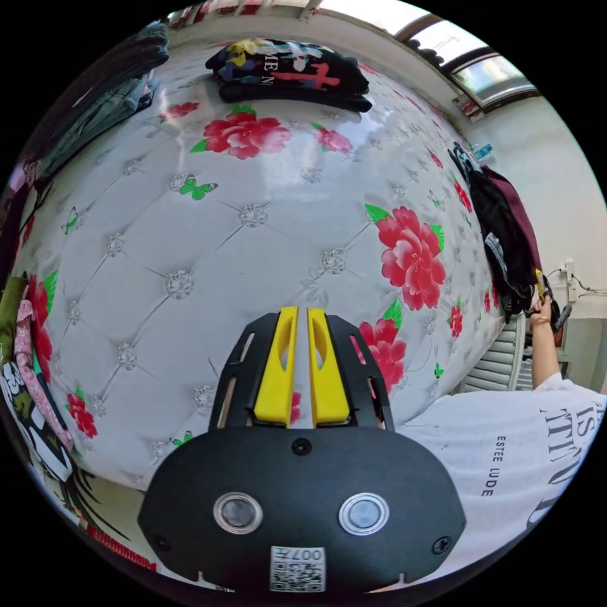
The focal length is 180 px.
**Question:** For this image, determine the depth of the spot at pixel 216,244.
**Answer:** 7.1 inches

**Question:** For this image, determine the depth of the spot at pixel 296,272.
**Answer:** 8.2 inches

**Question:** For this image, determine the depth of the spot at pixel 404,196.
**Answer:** 11.1 inches

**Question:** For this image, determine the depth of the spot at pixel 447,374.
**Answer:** 11.8 inches

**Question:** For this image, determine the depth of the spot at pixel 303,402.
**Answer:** 8.1 inches

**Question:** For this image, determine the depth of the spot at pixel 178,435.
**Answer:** 6.1 inches

